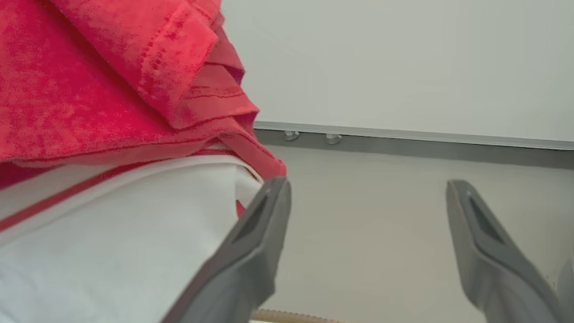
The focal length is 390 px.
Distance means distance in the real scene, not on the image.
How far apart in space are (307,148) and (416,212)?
29.2 centimetres

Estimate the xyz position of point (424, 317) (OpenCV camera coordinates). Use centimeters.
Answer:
(18.2, 21.0, 50.2)

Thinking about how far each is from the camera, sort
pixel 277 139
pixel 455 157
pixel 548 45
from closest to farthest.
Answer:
1. pixel 548 45
2. pixel 455 157
3. pixel 277 139

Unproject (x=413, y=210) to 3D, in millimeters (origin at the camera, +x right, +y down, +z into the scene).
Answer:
(216, 85, 646)

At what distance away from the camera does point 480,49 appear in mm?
559

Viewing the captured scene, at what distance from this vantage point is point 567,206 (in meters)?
0.57

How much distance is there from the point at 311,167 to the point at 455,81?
0.33 metres

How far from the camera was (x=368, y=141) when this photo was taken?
81.8 cm

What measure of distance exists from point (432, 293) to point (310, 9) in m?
0.47

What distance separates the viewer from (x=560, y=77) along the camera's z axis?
0.54m

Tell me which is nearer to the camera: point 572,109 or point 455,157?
point 572,109

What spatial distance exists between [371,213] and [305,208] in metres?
0.12

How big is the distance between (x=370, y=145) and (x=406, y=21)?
0.29 meters

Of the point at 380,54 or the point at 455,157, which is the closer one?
the point at 380,54

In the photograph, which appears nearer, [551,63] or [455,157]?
[551,63]

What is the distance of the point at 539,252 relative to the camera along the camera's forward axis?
0.53m

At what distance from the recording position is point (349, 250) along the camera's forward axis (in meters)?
0.61

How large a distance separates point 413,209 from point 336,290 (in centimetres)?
19.4

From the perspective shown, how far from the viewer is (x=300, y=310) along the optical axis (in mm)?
558

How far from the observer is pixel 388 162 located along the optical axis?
0.75 m

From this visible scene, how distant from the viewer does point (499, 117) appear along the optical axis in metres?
0.62

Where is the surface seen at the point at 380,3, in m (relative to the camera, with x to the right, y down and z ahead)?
(0.142, -0.240, 0.576)

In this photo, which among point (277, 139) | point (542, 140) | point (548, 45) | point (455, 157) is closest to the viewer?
point (548, 45)
